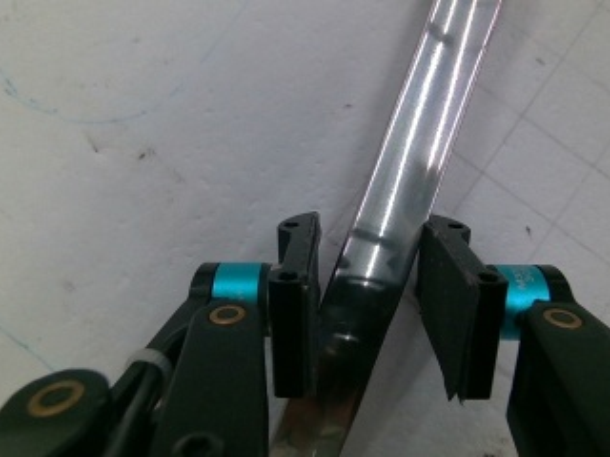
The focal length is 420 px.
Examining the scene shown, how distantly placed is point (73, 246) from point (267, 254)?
5.3cm

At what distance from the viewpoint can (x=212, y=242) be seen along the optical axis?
0.113 m

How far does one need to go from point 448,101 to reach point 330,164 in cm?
3.4

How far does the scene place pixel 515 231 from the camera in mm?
108

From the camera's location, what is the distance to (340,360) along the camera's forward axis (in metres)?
0.086

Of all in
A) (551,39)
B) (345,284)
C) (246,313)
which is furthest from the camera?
(551,39)

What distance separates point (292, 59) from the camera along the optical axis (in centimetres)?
11.5

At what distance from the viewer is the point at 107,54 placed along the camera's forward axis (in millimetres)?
119

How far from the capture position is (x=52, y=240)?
0.116 meters

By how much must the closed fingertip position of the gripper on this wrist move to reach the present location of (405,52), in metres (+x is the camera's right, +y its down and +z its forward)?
(0.011, -0.057, 0.001)

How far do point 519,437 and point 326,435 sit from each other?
0.125 ft

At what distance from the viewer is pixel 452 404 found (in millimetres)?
106

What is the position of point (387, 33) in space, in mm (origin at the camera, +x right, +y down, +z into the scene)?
(23, -55, 114)

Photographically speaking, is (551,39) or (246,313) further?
(551,39)

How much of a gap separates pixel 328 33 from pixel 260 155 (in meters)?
0.039

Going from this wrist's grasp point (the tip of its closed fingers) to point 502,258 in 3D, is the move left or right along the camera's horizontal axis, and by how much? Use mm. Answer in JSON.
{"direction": "right", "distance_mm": 36}

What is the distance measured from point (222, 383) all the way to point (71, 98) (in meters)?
0.101

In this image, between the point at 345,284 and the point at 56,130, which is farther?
the point at 56,130

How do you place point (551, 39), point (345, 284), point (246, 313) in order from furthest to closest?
point (551, 39), point (345, 284), point (246, 313)

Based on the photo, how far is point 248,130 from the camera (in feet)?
0.376

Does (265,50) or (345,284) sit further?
(265,50)

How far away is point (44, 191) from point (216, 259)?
0.051 metres

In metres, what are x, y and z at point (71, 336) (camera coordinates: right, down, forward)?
(-0.062, 0.029, 0.114)

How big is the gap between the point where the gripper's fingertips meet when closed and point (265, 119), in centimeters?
4.6

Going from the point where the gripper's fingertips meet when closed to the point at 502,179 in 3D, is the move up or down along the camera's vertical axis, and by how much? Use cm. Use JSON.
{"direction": "up", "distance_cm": 2.1}

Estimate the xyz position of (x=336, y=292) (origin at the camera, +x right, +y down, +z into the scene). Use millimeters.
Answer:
(7, 14, 89)

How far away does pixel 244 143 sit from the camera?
114mm
